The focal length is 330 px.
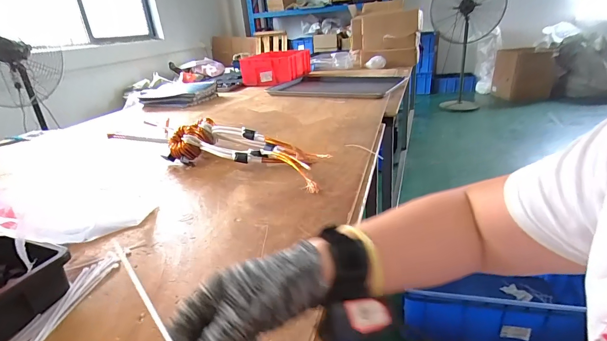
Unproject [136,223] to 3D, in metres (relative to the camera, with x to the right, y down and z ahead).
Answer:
(-0.290, 0.093, 0.567)

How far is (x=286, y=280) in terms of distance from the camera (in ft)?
0.856

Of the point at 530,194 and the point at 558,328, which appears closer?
the point at 530,194

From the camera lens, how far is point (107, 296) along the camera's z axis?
16.81 inches

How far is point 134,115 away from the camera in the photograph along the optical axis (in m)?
1.446

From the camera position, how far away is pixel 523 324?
3.180 ft

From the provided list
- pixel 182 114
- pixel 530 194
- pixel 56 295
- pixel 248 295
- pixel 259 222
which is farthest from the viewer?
pixel 182 114

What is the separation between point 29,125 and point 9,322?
217.6 cm

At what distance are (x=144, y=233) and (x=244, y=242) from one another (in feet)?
0.612

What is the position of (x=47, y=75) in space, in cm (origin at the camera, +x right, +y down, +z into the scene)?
(-152.6, -56.9, 194.2)

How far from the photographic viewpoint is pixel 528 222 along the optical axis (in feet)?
0.919

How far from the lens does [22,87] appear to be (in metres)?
1.932

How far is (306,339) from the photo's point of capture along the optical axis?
34.6cm

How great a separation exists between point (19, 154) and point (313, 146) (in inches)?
54.13

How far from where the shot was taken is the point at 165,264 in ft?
1.567

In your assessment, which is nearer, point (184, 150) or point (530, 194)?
point (530, 194)

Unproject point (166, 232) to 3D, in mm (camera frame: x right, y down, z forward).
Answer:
(-233, 106, 556)

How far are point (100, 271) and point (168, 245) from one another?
9.7 cm

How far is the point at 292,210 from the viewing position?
1.887 ft

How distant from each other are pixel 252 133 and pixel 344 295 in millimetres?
590

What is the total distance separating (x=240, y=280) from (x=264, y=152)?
50.2cm

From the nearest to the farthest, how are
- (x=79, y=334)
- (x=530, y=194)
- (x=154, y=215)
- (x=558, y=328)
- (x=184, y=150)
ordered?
(x=530, y=194), (x=79, y=334), (x=154, y=215), (x=184, y=150), (x=558, y=328)

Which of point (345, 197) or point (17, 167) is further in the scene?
point (17, 167)
